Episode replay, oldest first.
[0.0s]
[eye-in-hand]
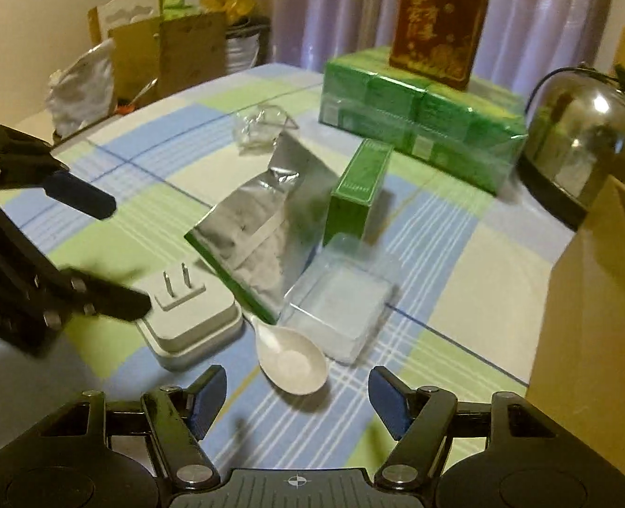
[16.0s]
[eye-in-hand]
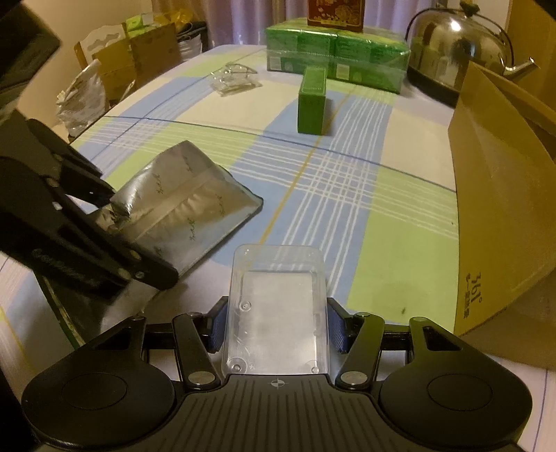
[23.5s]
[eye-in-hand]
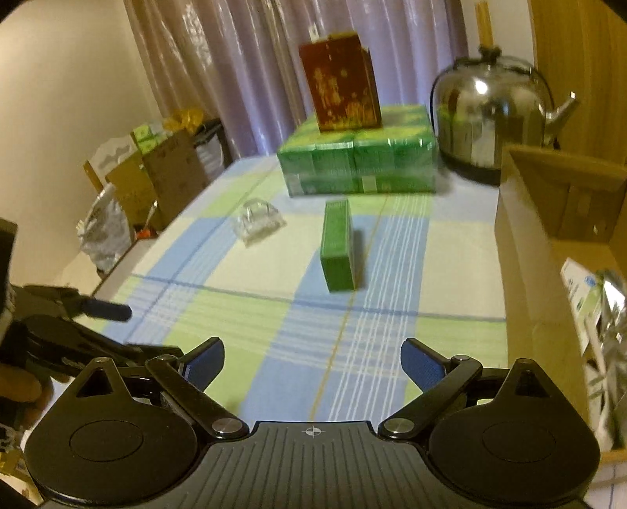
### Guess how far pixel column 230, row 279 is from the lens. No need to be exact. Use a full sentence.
As far as I can tell, pixel column 230, row 279 is 402 millimetres from the camera.

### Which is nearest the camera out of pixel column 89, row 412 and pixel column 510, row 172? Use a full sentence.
Looking at pixel column 89, row 412 and pixel column 510, row 172, the camera sits closer to pixel column 89, row 412.

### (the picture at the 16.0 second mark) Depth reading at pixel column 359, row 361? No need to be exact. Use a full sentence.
The photo places pixel column 359, row 361 at a depth of 64 millimetres.

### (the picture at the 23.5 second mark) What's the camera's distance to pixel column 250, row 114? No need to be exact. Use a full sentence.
From where the picture was taken, pixel column 250, row 114 is about 1422 millimetres away.

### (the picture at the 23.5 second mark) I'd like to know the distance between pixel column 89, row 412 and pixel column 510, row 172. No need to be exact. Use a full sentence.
distance from pixel column 89, row 412 to pixel column 510, row 172 is roughly 357 millimetres

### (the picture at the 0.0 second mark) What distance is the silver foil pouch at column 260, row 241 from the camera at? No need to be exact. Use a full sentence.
Seen from the camera, the silver foil pouch at column 260, row 241 lies at a depth of 234 millimetres.

